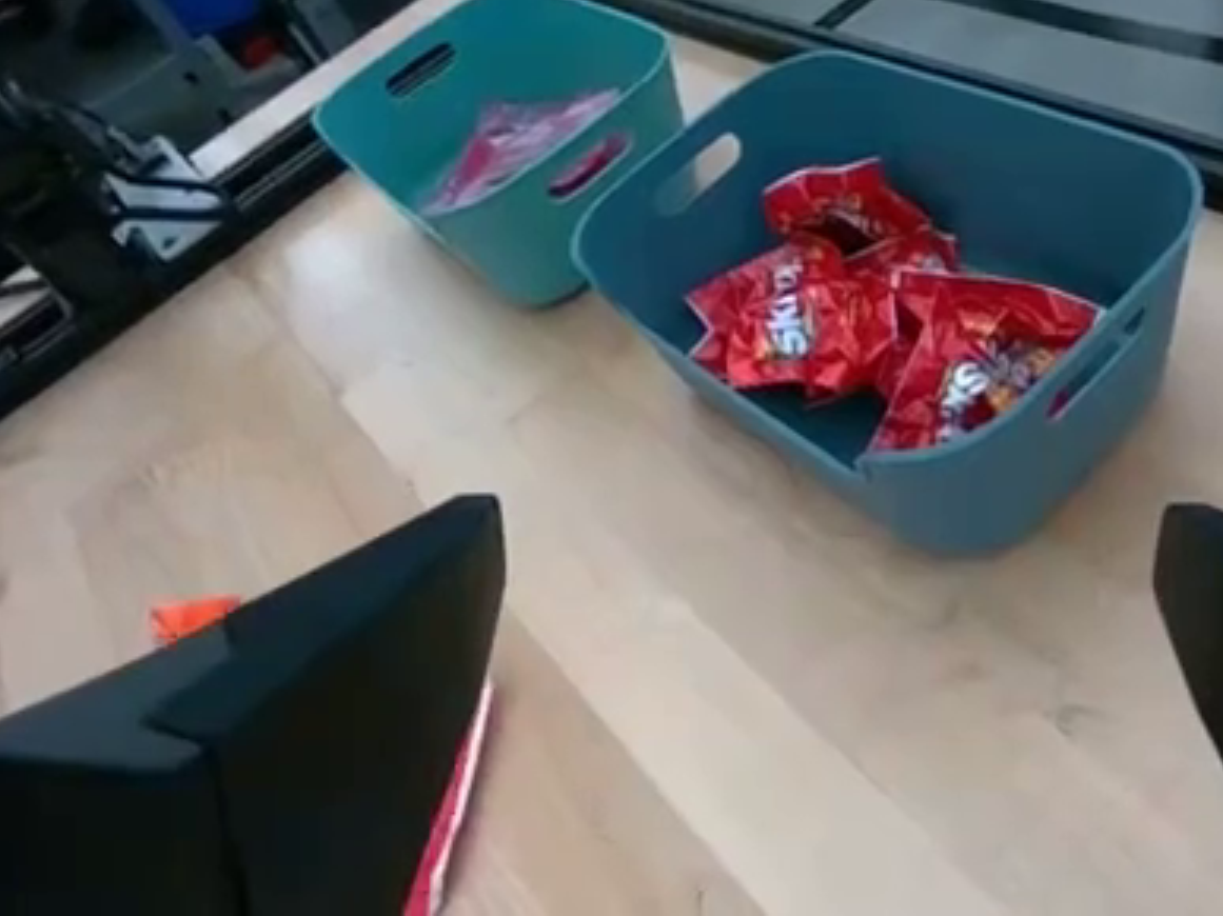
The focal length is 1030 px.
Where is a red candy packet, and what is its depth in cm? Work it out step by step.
Position in the image: (835, 203)
Edge pixels: (768, 221), (902, 198)
Apparent span = √((902 − 768)² + (221 − 198)²) = 136 px
Physical span ≈ 5.7 cm
Distance from the camera = focal length × physical span ÷ apparent span = 1030 × 5.7 ÷ 136 = 43.2 cm
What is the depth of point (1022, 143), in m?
0.37
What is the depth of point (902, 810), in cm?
29.0
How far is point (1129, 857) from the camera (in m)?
0.26
